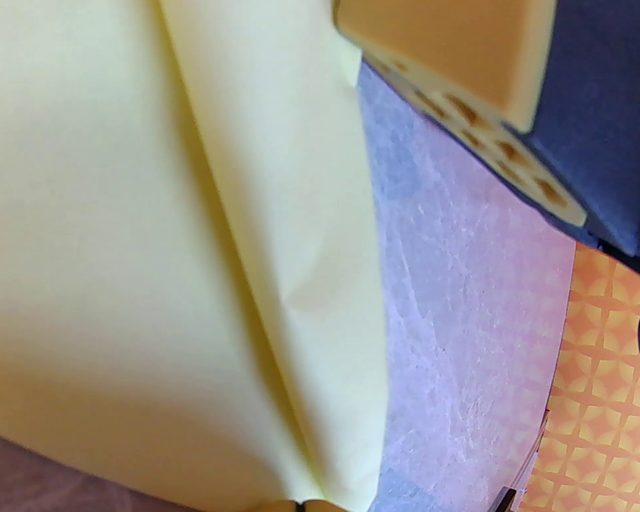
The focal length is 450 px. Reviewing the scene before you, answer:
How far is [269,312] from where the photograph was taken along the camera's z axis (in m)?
0.076

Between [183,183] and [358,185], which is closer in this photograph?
[183,183]

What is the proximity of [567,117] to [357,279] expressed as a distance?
55 millimetres

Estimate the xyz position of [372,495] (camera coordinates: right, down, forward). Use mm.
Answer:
(17, 70, 116)

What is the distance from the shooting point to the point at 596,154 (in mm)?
56

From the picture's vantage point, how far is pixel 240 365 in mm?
74

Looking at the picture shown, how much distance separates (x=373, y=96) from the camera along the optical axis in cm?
9.5

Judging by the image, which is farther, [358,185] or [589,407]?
[589,407]

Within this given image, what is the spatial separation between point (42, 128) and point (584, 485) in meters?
0.791

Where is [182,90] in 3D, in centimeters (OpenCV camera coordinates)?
(-1.9, -2.4, 5.8)

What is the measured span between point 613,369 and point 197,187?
0.675 m

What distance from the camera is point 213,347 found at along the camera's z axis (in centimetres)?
6.9

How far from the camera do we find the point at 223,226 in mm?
68

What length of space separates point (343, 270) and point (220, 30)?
5.1 cm

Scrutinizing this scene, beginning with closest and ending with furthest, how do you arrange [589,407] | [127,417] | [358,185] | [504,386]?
1. [127,417]
2. [358,185]
3. [504,386]
4. [589,407]

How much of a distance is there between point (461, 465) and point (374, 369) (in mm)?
144

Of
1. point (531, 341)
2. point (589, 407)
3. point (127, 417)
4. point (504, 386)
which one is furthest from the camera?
point (589, 407)

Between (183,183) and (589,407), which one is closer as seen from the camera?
(183,183)

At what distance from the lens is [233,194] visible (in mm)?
66

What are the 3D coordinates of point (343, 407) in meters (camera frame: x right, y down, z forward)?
(0.006, 0.034, 0.096)

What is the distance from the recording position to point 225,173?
0.065m

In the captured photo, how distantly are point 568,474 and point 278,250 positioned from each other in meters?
0.737

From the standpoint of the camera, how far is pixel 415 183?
0.115 m
